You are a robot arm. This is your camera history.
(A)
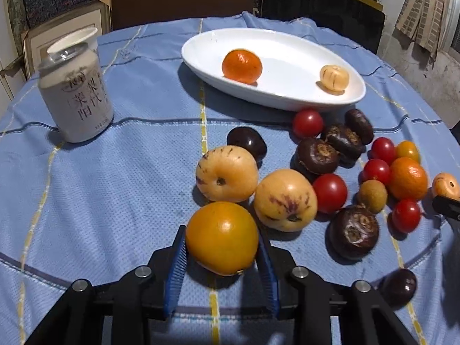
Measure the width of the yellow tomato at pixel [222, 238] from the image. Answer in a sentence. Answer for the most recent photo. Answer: From the image, the width of the yellow tomato at pixel [222, 238] is estimated at 3.7 cm.
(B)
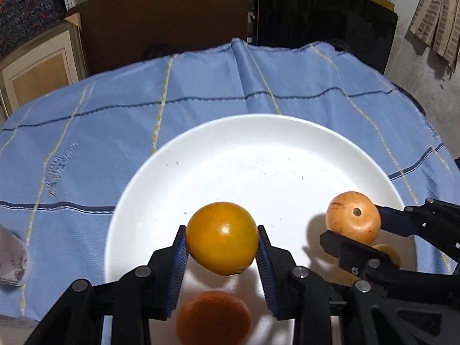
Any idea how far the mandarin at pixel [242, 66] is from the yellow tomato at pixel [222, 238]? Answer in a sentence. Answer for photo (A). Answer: The actual distance between the mandarin at pixel [242, 66] and the yellow tomato at pixel [222, 238] is close to 18.2 cm.
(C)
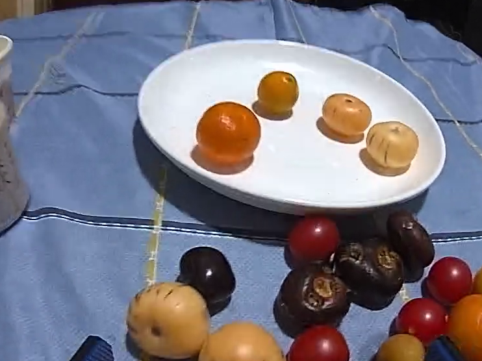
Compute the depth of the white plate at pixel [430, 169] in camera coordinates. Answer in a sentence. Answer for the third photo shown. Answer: Looking through the camera, the white plate at pixel [430, 169] is about 29.2 cm away.
